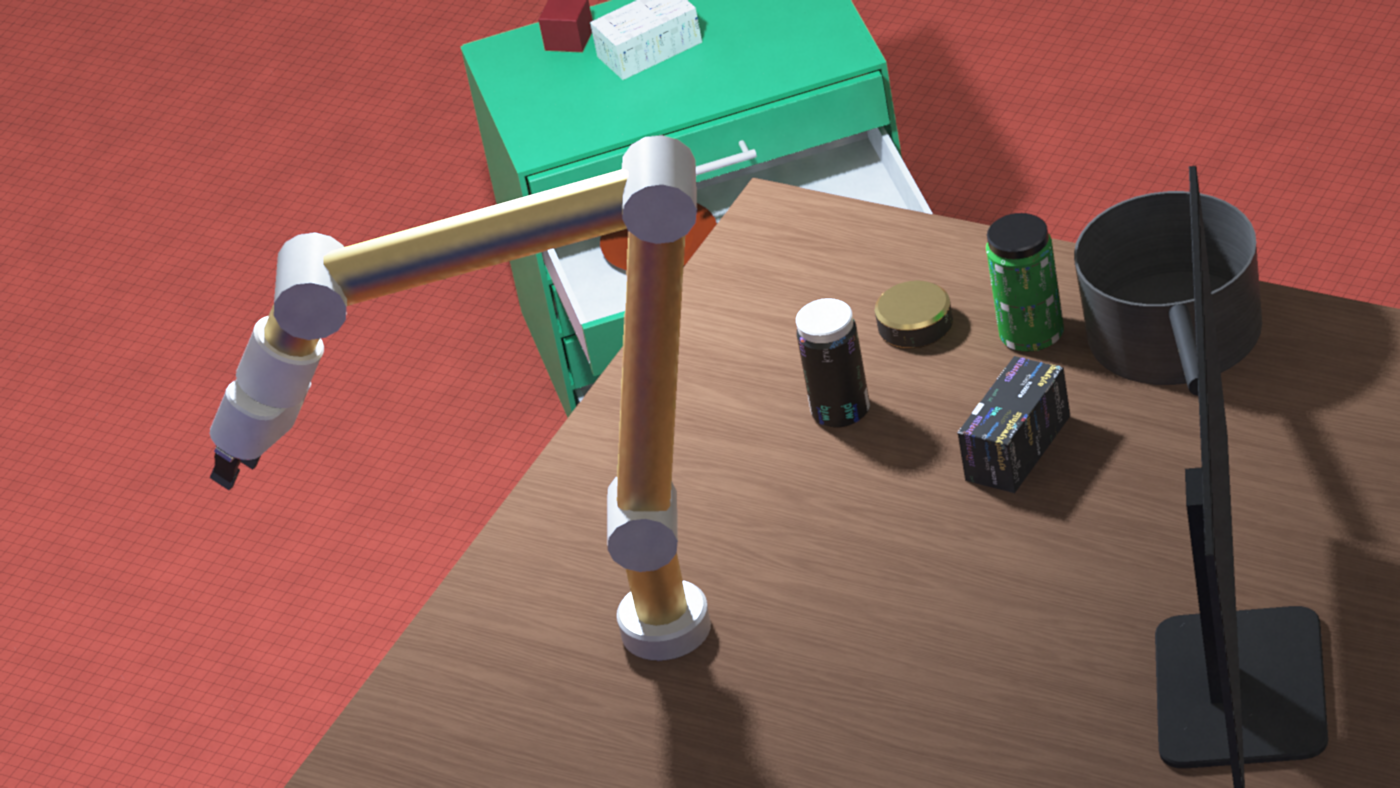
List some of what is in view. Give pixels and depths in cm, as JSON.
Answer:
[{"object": "pot", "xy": [1157, 286], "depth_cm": 560.9}]

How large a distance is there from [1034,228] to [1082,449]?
255mm

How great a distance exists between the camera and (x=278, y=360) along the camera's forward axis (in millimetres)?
5016

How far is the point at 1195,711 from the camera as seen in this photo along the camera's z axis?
16.645 ft

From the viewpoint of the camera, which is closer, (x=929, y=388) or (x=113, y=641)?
(x=929, y=388)

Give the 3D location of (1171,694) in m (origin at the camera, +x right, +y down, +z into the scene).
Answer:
(0.480, 0.306, 5.098)

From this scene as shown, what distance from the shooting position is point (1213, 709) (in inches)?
199.67

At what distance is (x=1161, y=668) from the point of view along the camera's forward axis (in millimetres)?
5129

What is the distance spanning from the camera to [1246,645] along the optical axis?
5.135m

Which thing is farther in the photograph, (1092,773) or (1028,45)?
(1028,45)

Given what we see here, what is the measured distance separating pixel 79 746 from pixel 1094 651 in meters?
1.880

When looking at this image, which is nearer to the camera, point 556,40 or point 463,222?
point 463,222

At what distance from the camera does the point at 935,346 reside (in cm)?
559.5

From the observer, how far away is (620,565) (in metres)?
5.189

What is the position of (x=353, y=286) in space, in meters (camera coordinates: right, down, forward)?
(-0.344, -0.107, 4.968)

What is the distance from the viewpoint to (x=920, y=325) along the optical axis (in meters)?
5.575

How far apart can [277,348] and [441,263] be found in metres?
0.200

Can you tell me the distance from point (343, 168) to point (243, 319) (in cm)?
35.7
